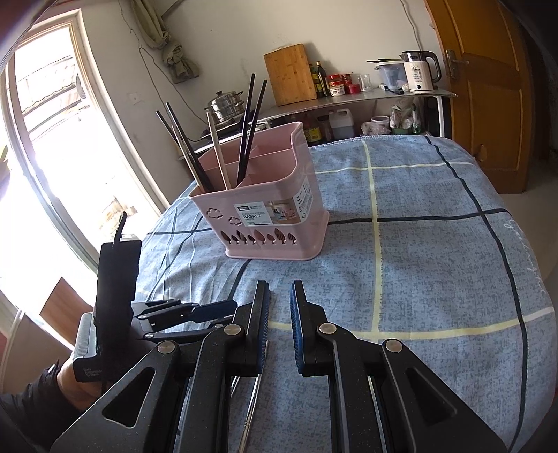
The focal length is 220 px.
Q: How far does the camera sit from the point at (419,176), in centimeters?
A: 29 centimeters
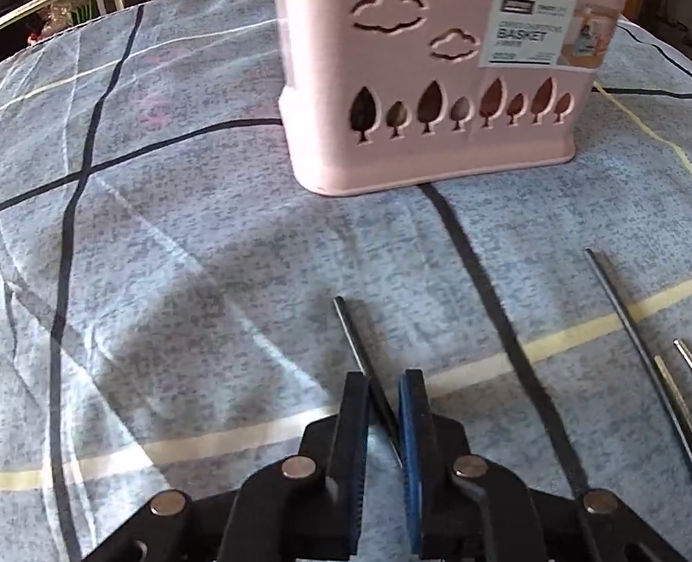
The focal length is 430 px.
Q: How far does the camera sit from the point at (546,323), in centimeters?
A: 14 centimeters
